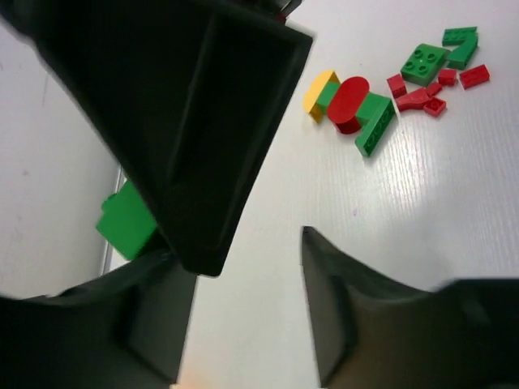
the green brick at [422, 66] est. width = 3.5 cm
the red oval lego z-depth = 37.1 cm
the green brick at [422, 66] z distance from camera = 35.1 cm
